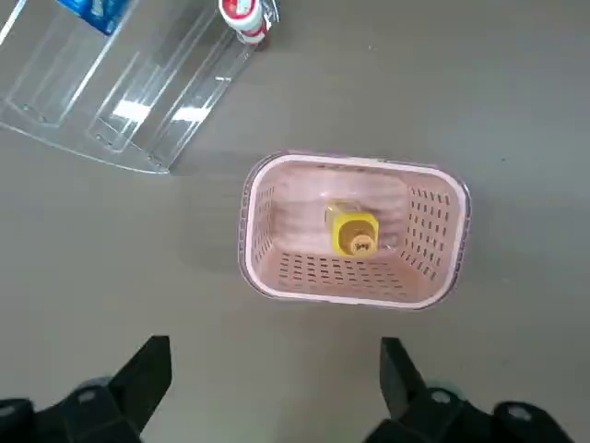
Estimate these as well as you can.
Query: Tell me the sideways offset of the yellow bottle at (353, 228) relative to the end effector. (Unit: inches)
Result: 3.0 inches right or so.
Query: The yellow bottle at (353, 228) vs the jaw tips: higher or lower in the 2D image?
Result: The yellow bottle at (353, 228) is higher in the 2D image.
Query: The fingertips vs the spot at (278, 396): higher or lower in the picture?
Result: The fingertips are higher in the picture.
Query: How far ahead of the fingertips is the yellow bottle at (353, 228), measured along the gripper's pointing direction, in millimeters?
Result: Close to 302 millimeters.
